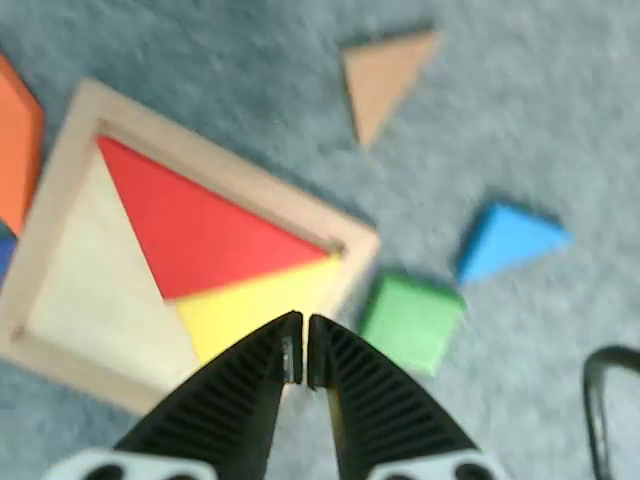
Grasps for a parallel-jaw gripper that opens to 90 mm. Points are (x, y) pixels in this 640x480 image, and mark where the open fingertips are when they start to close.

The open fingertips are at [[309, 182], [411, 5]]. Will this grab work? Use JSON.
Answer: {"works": false, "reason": "slips"}

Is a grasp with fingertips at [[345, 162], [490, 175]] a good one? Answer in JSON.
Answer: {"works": false, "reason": "slips"}

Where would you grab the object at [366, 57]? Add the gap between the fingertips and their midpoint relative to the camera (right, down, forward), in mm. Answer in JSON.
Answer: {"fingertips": [[288, 95], [474, 87]], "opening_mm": 68, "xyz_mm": [18, -54, 165]}

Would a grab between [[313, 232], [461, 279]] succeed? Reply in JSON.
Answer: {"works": false, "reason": "finger_hits_object"}

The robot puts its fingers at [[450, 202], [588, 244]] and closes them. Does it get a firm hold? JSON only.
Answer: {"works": true}

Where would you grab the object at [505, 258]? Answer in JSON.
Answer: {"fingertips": [[428, 187], [573, 294]]}

